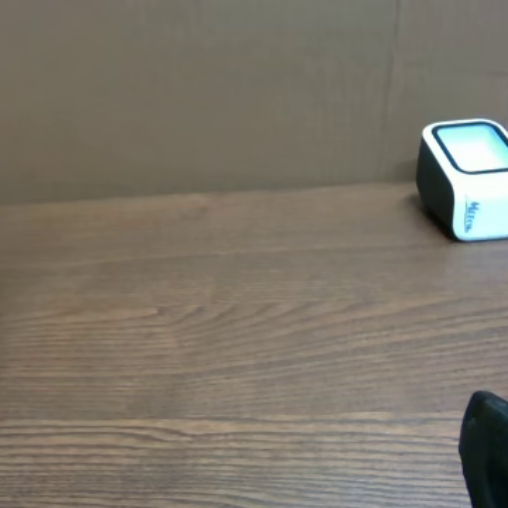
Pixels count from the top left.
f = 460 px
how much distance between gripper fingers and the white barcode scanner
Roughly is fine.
44 cm.
